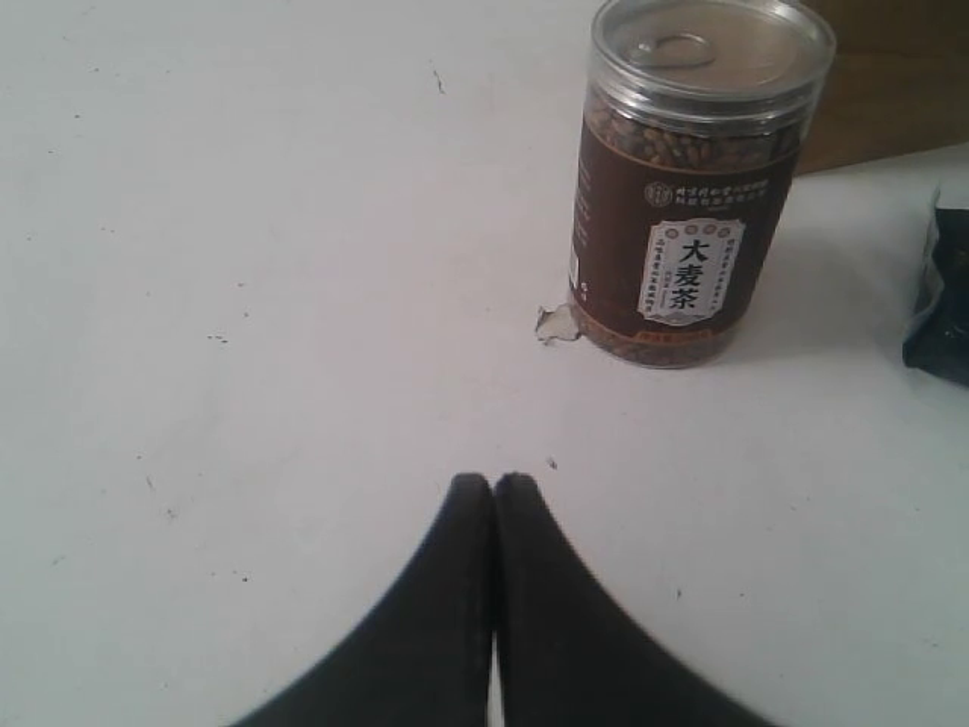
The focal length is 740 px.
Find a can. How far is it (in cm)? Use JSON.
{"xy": [704, 87], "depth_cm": 21.7}
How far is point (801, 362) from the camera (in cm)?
30.2
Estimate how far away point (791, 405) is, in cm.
28.6
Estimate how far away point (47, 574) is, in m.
0.241
